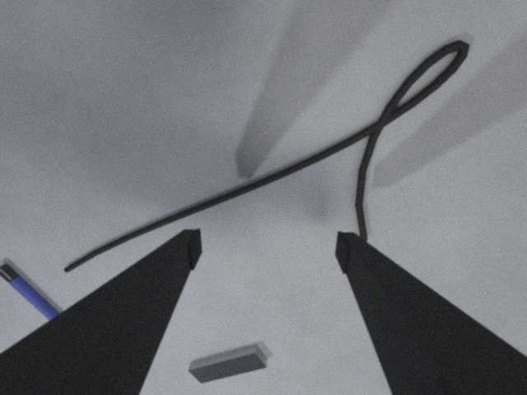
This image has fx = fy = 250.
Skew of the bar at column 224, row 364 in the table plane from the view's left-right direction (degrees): 28
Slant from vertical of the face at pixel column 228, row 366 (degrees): 90
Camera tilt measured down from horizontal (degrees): 64
